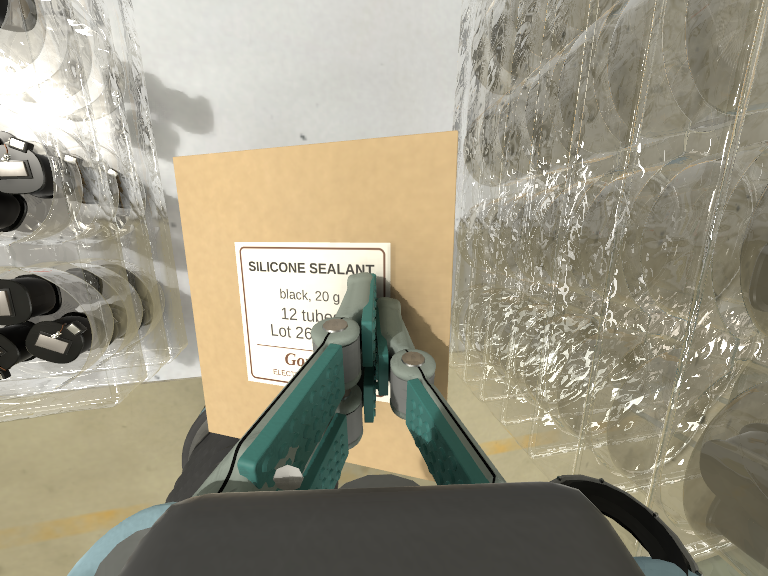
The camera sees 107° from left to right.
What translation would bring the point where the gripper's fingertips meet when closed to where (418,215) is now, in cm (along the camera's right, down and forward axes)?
(2.0, -5.3, 0.4)

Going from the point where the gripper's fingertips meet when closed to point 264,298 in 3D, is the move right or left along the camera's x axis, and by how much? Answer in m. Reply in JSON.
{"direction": "left", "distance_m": 0.065}

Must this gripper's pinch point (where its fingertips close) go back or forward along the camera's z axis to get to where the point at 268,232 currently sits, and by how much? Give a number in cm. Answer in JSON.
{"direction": "forward", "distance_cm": 2.7}

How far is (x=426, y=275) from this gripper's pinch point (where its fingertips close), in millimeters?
36

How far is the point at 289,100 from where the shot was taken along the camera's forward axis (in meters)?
0.303

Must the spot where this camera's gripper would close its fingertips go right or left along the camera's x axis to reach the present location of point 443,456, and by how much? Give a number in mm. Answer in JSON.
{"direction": "right", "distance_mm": 18}

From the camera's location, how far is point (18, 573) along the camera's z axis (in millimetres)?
1057

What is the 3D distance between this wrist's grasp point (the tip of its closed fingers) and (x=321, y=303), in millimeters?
41

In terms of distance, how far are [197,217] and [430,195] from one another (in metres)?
0.136

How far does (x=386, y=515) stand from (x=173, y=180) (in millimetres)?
368

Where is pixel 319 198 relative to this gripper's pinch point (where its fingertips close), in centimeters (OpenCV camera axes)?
(-2.9, -6.5, 1.5)

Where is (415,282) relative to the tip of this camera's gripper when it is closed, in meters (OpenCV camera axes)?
(0.020, -0.022, 0.010)

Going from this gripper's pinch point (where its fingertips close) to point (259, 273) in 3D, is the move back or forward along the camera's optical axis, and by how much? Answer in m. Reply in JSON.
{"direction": "forward", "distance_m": 0.033}

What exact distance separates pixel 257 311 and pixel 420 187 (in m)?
0.115

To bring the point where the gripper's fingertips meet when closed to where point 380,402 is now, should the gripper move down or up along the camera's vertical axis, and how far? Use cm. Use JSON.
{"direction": "down", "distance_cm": 4.4}

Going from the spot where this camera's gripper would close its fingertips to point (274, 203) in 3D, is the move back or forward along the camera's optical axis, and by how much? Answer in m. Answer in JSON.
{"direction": "forward", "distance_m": 0.023}

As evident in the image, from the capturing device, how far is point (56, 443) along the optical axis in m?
1.008

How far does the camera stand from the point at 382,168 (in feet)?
0.445

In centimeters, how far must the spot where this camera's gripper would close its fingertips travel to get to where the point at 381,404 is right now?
5.3

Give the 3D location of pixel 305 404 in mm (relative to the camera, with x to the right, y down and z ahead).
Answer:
(-17, 26, 63)
